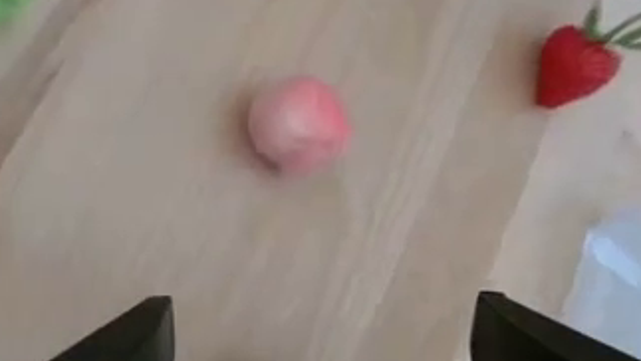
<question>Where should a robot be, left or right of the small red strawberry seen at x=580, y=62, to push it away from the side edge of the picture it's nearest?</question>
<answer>right</answer>
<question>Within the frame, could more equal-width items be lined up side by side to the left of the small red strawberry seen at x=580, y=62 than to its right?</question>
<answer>yes</answer>
